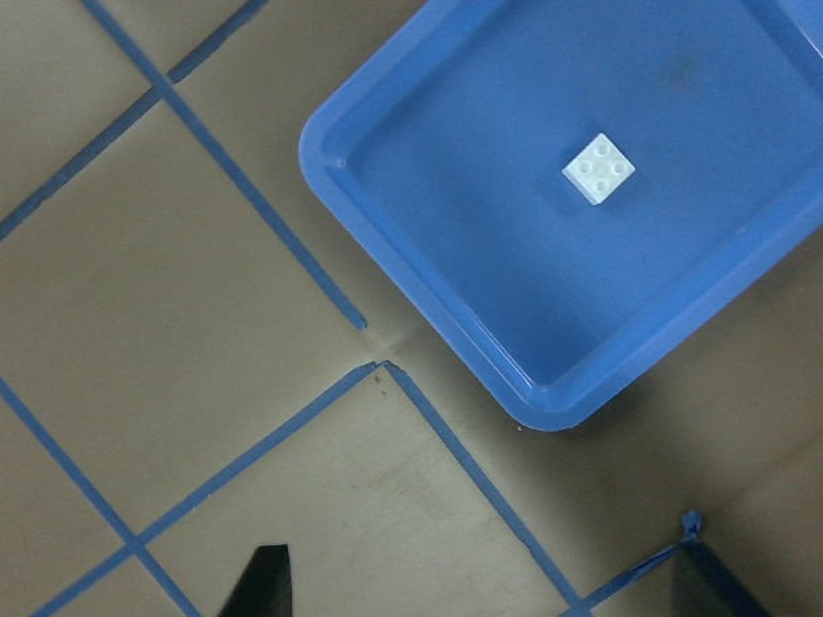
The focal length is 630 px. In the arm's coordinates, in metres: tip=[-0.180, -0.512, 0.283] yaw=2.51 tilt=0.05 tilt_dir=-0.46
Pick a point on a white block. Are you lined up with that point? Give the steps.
White block: at (599, 169)
Going straight down, the gripper lands at: (473, 369)
Error right in the image ≈ 0.082 m
Error up in the image ≈ 0.130 m
Image right, in the arm's axes = (cos(yaw), sin(yaw)) = (cos(2.51), sin(2.51)) = (-0.807, 0.590)
Image up, in the arm's axes = (-sin(yaw), cos(yaw)) = (-0.590, -0.807)
Move = error right × image right + error up × image up = 0.082 × (-0.807, 0.590) + 0.130 × (-0.590, -0.807) = (-0.143, -0.057) m
New position = tip + move = (-0.180, -0.512) + (-0.143, -0.057) = (-0.323, -0.569) m
Length of the move = √((-0.143)² + (-0.057)²) = 0.154 m
Lined up (within 0.02 m)? 0.154 ≥ 0.02, so no
